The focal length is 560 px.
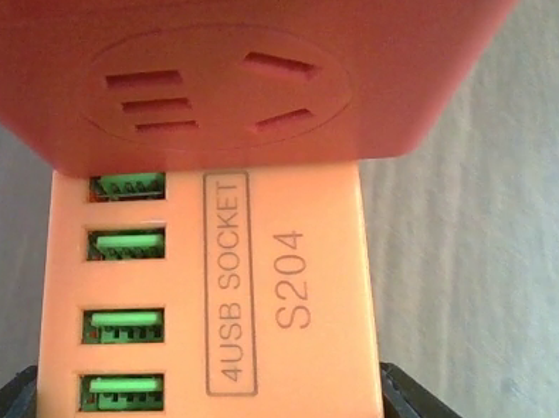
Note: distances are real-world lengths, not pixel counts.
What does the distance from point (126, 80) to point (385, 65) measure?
0.093 feet

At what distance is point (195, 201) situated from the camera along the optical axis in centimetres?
8.8

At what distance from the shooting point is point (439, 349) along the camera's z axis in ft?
0.357

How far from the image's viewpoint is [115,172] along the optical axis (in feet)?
0.286

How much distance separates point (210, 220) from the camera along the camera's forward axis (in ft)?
0.286

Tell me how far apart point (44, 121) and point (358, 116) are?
0.040 metres

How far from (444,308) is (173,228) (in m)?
0.056

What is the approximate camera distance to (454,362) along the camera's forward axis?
0.108 meters

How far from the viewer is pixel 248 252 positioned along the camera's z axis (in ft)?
0.283

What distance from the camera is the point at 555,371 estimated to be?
10.8 centimetres

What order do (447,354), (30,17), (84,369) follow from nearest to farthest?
1. (30,17)
2. (84,369)
3. (447,354)

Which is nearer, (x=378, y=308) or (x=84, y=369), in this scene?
(x=84, y=369)

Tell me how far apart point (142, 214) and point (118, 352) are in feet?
0.071

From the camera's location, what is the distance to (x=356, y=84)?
2.55 inches

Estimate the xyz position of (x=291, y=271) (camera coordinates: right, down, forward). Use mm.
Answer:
(2, 9, 86)

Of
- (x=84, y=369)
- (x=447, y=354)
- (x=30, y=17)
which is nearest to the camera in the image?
(x=30, y=17)

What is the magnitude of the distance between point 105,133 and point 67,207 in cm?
2.1

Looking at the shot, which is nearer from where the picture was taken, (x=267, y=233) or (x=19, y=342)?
(x=267, y=233)

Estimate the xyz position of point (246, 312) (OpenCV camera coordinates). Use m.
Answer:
(-0.005, 0.016, 0.084)

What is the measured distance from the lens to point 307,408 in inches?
3.21

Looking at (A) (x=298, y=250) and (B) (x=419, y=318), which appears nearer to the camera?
(A) (x=298, y=250)

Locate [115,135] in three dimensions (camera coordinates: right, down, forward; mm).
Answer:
(-22, -10, 73)
